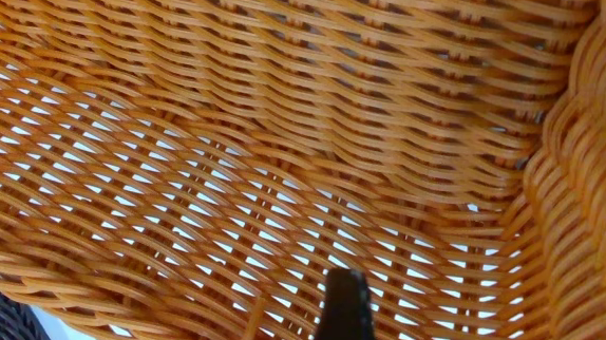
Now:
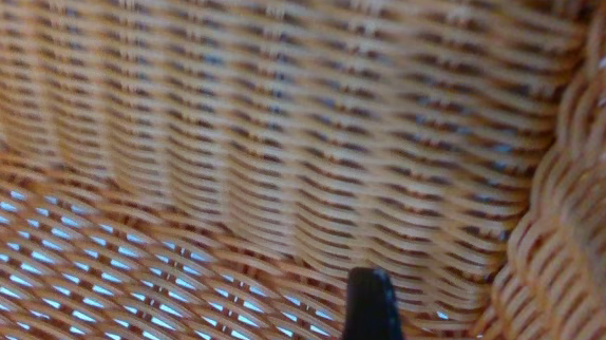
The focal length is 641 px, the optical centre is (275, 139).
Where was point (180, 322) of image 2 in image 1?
[215, 208]
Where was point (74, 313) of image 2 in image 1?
[115, 197]
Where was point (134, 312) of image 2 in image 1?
[172, 198]
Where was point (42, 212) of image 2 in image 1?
[82, 106]
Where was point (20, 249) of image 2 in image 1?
[62, 139]
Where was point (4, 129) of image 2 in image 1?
[44, 26]
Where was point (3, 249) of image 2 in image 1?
[45, 139]
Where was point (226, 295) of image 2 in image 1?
[260, 186]
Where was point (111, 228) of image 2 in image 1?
[149, 123]
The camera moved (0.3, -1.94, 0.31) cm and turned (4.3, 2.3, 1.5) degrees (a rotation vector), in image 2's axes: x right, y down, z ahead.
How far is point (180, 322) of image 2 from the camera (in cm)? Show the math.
Same point in image 1: (215, 208)
Lens distortion: small
Corrected for the turn = (215, 208) rotated by (-4.3, -2.3, -1.5) degrees = (191, 260)
Disparity in y = 260 - 322 = -62 px
Pixels from centre = 260 - 139 = 121 px
Depth = (focal length × move down - pixels from centre × move ahead) / disparity = (641 × (-1.94) - 121 × 0.31) / (-62) = (-1243.54 - 37.51) / (-62) = -1281.05 / (-62) = 20.7 cm
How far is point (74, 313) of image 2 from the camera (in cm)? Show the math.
Same point in image 1: (115, 197)
Lens distortion: small
Corrected for the turn = (115, 197) rotated by (-4.3, -2.3, -1.5) degrees = (88, 251)
Disparity in y = 251 - 313 = -62 px
Pixels from centre = 251 - 139 = 112 px
Depth = (focal length × move down - pixels from centre × move ahead) / disparity = (641 × (-1.94) - 112 × 0.31) / (-62) = (-1243.54 - 34.72) / (-62) = -1278.26 / (-62) = 20.6 cm
